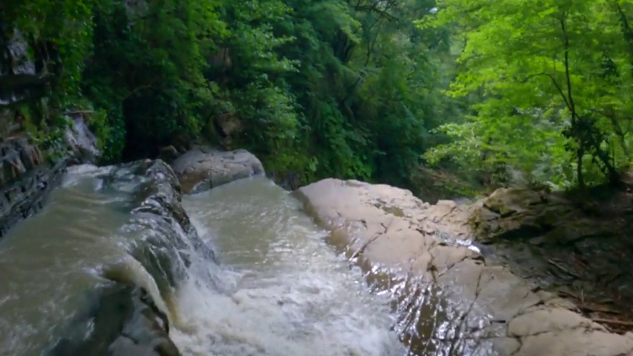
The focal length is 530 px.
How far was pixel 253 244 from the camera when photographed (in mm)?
6820

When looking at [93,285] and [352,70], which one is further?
[352,70]

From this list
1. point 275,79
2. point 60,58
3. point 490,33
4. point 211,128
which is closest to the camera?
point 60,58

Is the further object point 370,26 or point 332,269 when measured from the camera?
point 370,26

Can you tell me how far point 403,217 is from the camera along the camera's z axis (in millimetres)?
7298

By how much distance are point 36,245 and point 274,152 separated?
28.7 ft

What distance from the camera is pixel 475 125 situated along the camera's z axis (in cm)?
982

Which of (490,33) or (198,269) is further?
(490,33)

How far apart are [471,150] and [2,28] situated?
27.4 feet

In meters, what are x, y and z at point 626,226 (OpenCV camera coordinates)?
(3.37, 0.53, 5.92)

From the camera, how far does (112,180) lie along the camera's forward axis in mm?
6403

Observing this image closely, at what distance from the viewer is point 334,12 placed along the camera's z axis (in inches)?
574

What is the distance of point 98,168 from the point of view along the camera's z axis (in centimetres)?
704

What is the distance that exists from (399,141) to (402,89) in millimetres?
1686

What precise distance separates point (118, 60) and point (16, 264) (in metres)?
6.48

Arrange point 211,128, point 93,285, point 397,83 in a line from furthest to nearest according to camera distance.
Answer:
1. point 397,83
2. point 211,128
3. point 93,285

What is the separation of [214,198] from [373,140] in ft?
30.6

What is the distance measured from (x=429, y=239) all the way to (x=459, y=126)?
516 centimetres

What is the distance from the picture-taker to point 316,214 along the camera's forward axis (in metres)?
8.01

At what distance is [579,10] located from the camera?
6118 mm

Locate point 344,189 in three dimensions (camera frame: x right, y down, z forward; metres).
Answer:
(0.45, 0.20, 8.69)

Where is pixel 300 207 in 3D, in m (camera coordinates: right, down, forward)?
(-0.27, 0.48, 8.52)

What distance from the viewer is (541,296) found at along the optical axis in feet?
16.3
